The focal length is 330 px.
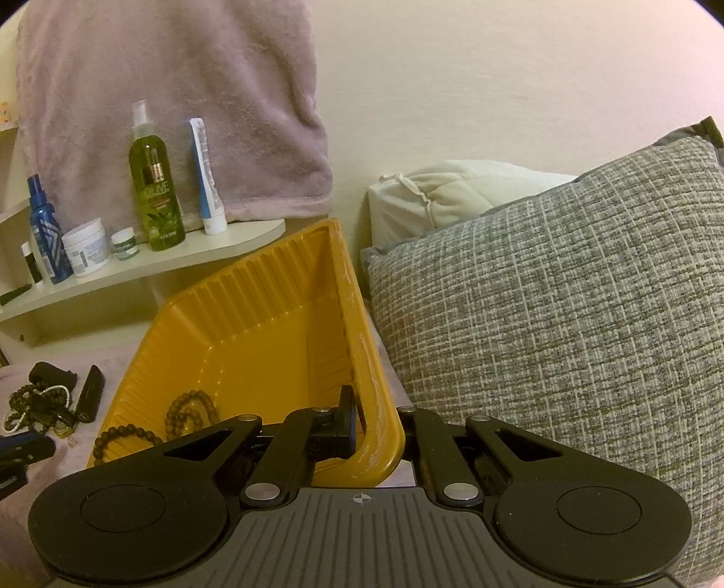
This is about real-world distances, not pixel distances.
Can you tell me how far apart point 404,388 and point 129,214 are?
1.227 ft

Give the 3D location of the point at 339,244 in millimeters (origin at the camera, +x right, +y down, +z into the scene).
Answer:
(-17, -49, 232)

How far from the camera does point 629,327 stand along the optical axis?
15.3 cm

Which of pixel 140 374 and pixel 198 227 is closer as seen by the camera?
pixel 140 374

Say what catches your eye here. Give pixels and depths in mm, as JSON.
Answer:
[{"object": "yellow tray", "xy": [254, 326], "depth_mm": 330}]

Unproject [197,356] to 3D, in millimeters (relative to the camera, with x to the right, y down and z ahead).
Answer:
(-165, 41, 307)

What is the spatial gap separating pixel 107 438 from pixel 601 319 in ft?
1.046

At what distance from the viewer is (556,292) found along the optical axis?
0.625ft

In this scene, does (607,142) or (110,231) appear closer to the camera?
(110,231)

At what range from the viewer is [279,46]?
268mm

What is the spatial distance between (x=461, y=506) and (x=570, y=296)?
179 millimetres

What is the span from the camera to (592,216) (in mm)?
188

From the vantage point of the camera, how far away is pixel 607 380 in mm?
155

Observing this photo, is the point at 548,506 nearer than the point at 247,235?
Yes

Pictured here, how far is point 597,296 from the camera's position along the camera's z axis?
0.171 meters

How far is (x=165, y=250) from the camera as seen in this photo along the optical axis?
33.0 cm

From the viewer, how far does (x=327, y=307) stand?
1.004 ft

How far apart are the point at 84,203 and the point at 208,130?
190mm
